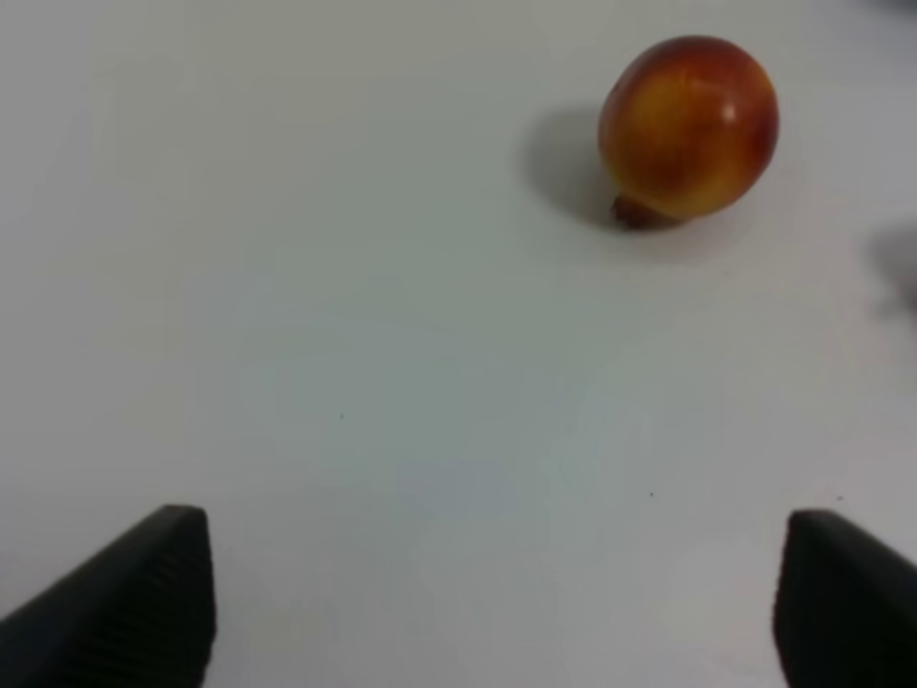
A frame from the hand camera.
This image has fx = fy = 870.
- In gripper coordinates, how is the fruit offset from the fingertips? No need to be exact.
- 4 inches to the right, then 1 inch up, then 10 inches forward
